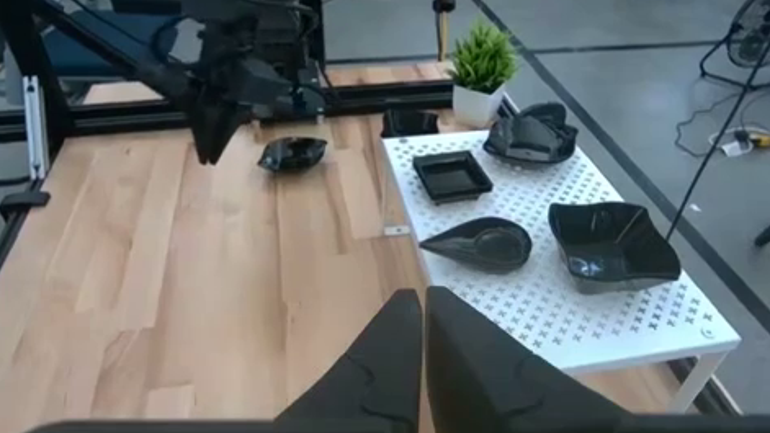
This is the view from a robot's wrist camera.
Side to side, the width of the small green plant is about 101 millimetres.
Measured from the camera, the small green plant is 811 millimetres away.
